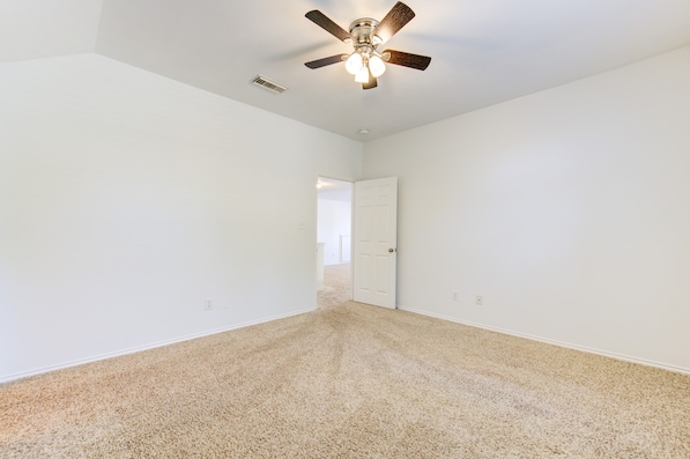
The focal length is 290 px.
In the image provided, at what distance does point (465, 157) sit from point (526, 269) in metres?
1.59

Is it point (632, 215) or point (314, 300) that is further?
point (314, 300)

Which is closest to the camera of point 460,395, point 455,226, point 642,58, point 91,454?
point 91,454

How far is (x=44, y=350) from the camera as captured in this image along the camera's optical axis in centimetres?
247

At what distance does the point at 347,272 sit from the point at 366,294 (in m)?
3.77

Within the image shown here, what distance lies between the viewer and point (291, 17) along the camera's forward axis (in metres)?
2.18

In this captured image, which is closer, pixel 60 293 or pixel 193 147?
pixel 60 293

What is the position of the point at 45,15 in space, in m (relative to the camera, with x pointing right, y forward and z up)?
(-2.06, 2.11, 1.47)

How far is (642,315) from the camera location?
2.53 meters

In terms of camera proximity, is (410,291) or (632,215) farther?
(410,291)

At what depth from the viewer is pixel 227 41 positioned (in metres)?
2.47

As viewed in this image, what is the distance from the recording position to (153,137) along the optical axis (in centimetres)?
303

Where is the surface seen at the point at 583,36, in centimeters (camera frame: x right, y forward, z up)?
(188, 226, 152)

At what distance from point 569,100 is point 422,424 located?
3.37 metres

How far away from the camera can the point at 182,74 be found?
9.91 ft

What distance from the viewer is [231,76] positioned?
3035 mm

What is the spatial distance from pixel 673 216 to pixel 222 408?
3903 mm

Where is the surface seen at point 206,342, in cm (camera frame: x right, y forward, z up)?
(-146, 310, -120)

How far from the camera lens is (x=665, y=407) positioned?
74.1 inches

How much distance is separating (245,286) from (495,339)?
301 centimetres

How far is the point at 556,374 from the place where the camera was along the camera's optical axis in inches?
93.1

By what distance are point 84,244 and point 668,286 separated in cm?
513

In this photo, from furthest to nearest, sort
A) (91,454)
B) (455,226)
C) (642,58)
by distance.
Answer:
1. (455,226)
2. (642,58)
3. (91,454)
